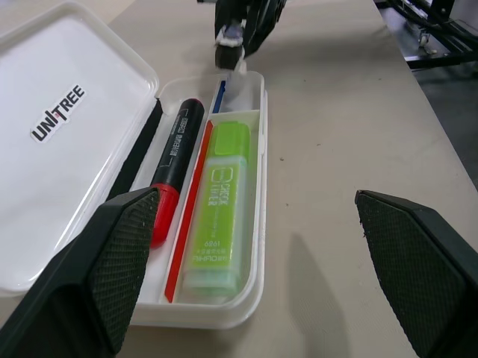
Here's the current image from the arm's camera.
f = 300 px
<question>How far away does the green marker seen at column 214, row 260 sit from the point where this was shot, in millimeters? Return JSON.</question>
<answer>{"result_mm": 123}</answer>
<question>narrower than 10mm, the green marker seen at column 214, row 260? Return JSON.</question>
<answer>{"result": false}</answer>
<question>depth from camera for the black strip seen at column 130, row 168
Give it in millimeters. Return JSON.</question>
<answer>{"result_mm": 185}</answer>
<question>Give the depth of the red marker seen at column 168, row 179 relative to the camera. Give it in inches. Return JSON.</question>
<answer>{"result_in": 6.4}</answer>
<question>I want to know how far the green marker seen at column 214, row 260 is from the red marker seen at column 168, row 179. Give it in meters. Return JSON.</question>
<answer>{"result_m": 0.059}</answer>
